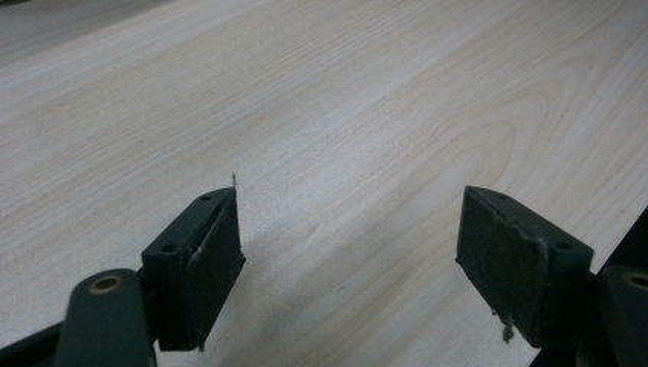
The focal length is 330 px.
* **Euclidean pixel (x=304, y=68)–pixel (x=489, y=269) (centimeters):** 11.6
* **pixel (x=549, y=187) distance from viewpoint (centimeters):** 14.1
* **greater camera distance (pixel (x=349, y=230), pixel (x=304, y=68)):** pixel (x=304, y=68)
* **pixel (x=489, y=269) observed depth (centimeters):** 8.0
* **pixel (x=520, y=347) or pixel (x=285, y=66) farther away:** pixel (x=285, y=66)
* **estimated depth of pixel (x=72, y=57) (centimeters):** 14.4
